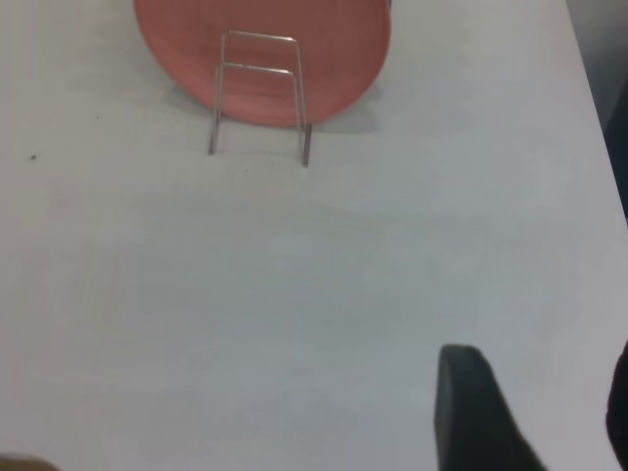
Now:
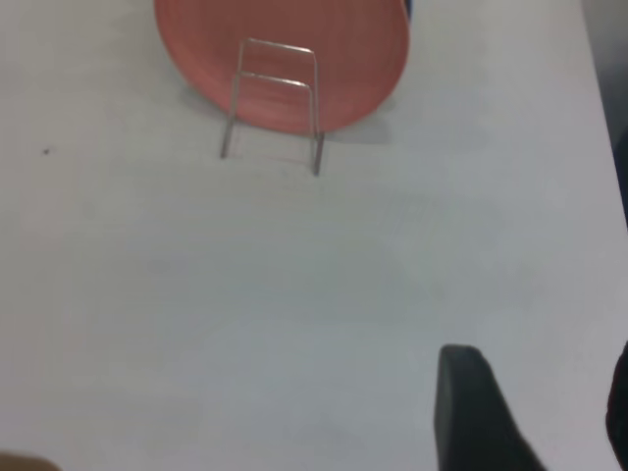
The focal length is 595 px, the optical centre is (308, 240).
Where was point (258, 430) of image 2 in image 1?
[258, 423]
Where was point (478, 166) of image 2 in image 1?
[467, 150]
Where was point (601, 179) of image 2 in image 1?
[592, 157]
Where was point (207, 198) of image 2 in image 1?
[196, 195]
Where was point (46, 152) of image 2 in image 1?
[33, 158]
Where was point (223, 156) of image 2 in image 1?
[210, 153]
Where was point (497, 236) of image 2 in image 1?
[491, 219]
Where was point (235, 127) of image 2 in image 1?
[222, 124]
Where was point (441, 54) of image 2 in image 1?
[424, 43]
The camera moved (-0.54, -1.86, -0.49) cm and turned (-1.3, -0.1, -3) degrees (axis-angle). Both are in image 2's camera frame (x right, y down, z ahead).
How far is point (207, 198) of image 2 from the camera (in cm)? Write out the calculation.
Same point in image 1: (196, 195)
Lens distortion: small
Corrected for the turn = (196, 195) rotated by (1.3, 0.1, 3) degrees = (200, 176)
Parallax in y = 176 - 198 = -22 px
Pixels from centre = 176 - 240 = -64 px
Depth = (focal length * move down - pixels from centre * move ahead) / parallax = (595 * (-1.86) - (-64) * (-0.49)) / (-22) = (-1106.7 - 31.36) / (-22) = -1138.06 / (-22) = 51.7 cm
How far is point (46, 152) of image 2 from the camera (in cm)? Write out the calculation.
Same point in image 1: (33, 158)
Lens distortion: small
Corrected for the turn = (33, 158) rotated by (1.3, 0.1, 3) degrees = (38, 130)
Parallax in y = 130 - 152 = -22 px
Pixels from centre = 130 - 240 = -110 px
Depth = (focal length * move down - pixels from centre * move ahead) / parallax = (595 * (-1.86) - (-110) * (-0.49)) / (-22) = (-1106.7 - 53.9) / (-22) = -1160.6 / (-22) = 52.8 cm
